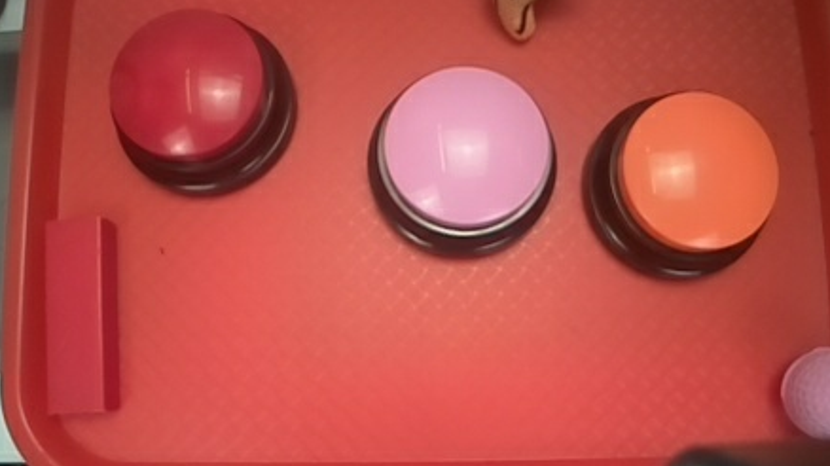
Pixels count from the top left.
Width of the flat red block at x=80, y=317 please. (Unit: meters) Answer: Roughly 0.031 m.
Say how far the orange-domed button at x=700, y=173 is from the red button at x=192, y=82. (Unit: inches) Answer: Roughly 8.7 in.
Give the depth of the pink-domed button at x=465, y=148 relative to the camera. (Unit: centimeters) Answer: Roughly 26.4 cm.
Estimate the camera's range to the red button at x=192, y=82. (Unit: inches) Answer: Roughly 10.4 in.
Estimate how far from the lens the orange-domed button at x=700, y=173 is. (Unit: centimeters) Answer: Roughly 26.3 cm.
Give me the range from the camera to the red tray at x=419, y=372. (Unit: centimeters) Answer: Roughly 29.0 cm.
